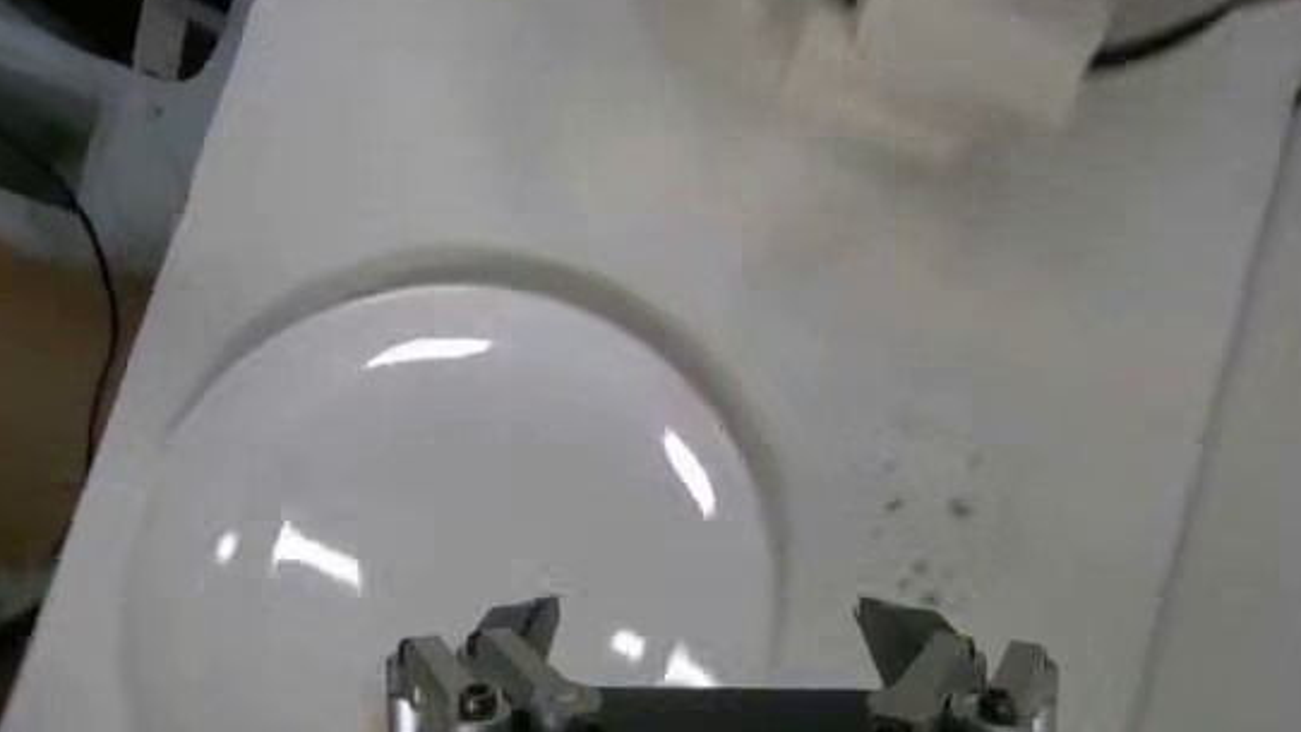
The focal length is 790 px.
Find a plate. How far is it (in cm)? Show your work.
Pixel: (454, 454)
Edges: (131, 699), (715, 408)
Size in pixels = √((715 − 131)² + (699 − 408)²) = 652 px
Real size ≈ 31.9 cm
Distance = focal length × real size ÷ size in pixels = 790 × 31.9 ÷ 652 = 38.7 cm
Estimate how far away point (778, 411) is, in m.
0.445
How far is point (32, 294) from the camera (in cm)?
103.7
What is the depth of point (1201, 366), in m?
0.490
